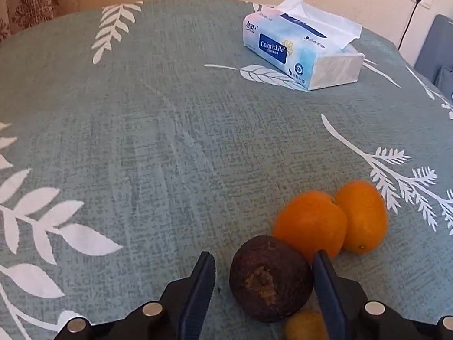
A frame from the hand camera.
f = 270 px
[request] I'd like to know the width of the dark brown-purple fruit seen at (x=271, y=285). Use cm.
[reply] 3.9 centimetres
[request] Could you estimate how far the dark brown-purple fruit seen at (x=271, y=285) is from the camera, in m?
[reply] 0.109 metres
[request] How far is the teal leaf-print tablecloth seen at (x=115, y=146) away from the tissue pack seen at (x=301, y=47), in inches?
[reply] 7.6 inches
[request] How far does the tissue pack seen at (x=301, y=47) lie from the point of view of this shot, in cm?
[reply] 23.6 centimetres
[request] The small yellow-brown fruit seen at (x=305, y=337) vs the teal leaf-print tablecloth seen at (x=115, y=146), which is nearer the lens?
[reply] the small yellow-brown fruit
